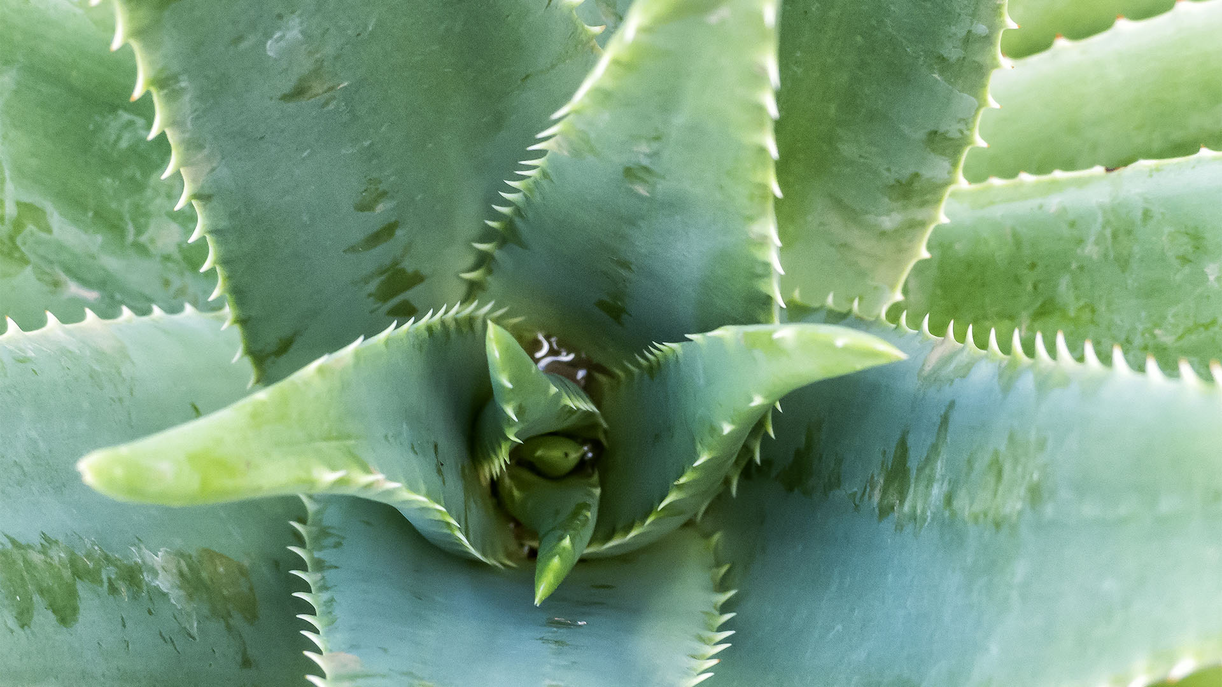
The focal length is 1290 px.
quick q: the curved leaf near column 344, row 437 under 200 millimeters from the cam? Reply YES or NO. NO
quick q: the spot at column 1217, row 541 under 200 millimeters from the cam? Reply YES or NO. NO
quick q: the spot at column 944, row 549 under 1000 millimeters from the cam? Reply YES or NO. YES
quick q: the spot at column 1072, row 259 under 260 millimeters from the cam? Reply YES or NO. NO
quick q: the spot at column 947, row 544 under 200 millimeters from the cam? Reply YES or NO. NO
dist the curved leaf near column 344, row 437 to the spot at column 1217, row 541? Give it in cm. Close to 23.7 centimeters.
